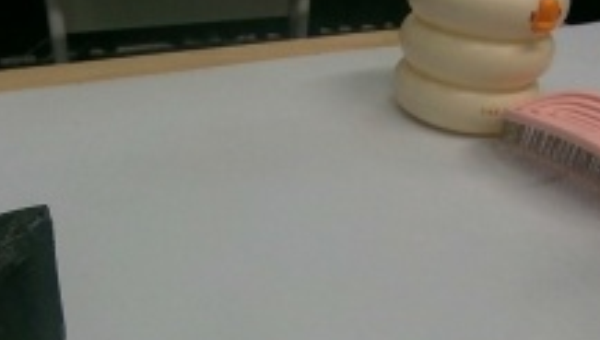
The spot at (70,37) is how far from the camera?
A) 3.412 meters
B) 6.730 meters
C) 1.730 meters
C
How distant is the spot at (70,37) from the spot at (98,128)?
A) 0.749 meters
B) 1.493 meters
B
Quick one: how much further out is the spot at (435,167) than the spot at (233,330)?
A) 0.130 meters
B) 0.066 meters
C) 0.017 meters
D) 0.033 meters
A
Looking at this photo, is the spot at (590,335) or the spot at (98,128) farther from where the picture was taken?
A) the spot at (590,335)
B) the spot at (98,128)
B
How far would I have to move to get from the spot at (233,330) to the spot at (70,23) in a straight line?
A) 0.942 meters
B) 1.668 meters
B
